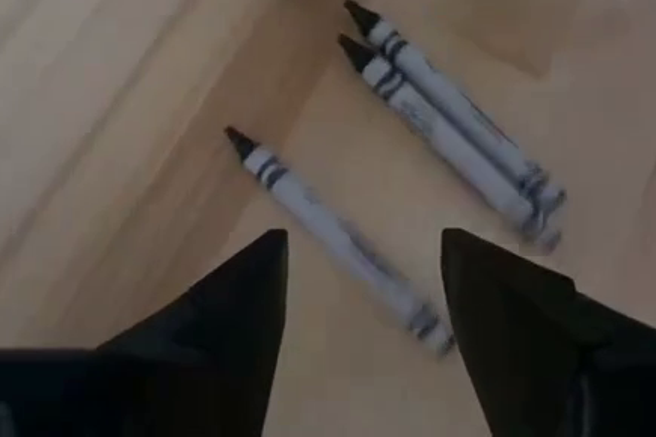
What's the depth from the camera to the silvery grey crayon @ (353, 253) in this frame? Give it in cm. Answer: 14.4 cm.
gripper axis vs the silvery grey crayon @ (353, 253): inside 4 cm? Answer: Yes.
